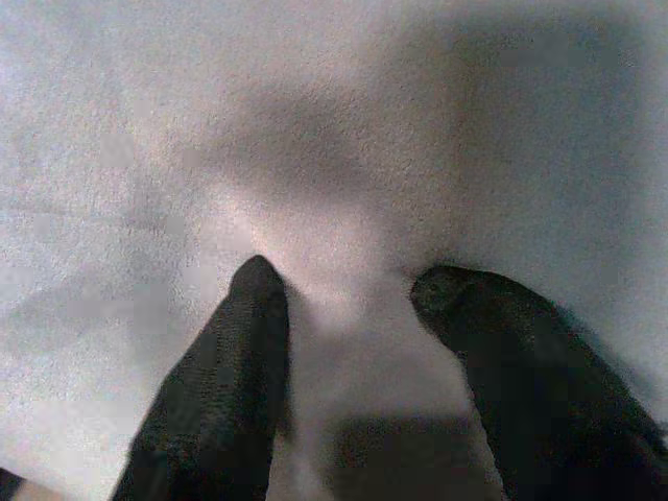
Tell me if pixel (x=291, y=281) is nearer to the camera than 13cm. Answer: yes
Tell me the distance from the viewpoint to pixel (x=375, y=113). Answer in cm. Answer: 8.5cm
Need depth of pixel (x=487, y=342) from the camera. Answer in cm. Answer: 7.9cm
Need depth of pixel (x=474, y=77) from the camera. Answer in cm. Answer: 8.0cm
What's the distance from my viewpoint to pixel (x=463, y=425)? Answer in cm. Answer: 9.4cm
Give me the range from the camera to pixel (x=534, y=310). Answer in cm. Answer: 7.7cm
